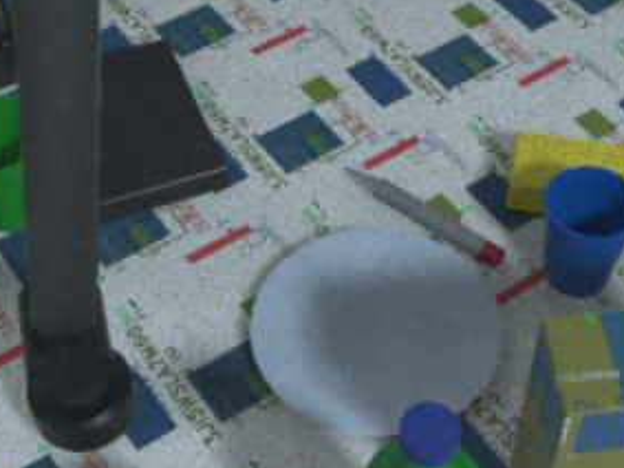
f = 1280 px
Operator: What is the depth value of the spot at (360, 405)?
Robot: It's about 85.4 cm away.
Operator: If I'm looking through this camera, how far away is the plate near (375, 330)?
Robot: Approximately 89.9 cm.
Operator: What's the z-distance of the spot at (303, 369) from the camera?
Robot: The camera is 87.3 cm from the spot at (303, 369).
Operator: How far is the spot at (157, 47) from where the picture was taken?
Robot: I'd estimate 105.7 cm.
